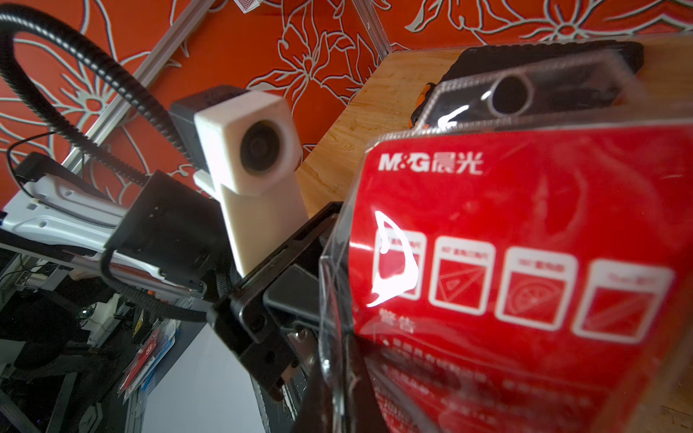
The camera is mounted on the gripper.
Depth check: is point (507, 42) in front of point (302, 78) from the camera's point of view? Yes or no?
Yes
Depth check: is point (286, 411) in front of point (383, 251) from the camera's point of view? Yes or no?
No
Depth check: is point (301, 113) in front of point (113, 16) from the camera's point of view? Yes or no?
No
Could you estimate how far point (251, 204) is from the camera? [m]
0.13 m
